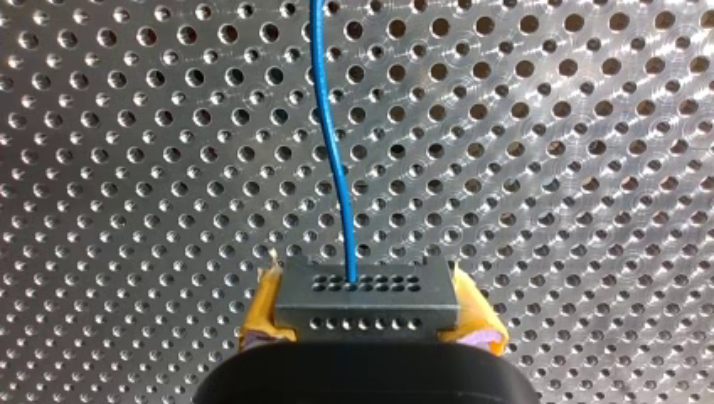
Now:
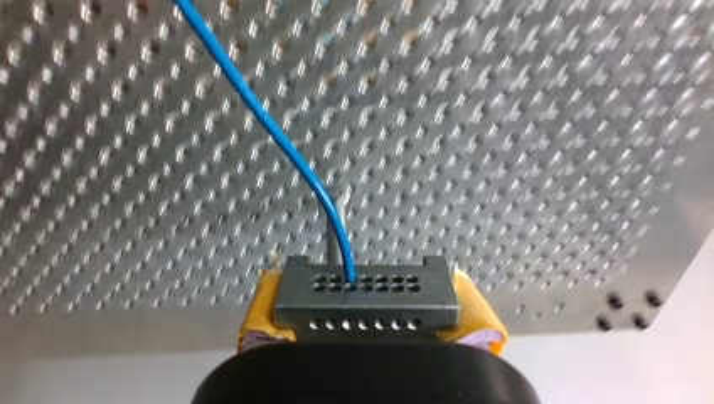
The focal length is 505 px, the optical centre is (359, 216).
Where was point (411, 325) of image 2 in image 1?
moved
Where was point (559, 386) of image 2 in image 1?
out of view
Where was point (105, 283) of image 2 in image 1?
out of view
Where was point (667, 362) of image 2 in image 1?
out of view
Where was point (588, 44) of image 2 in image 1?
out of view
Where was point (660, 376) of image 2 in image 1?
out of view
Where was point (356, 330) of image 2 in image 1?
moved
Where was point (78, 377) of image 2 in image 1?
out of view
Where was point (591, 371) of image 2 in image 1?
out of view
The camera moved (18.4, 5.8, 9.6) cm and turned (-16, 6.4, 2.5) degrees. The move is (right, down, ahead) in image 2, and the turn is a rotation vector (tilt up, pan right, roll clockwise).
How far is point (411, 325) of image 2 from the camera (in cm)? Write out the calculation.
In image 1: it moved, so can't triangulate
Depth by eye ≈ 11.4 cm
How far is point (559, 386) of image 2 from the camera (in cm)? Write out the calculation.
In image 1: out of view, so can't triangulate
Depth by eye ≈ 49.6 cm
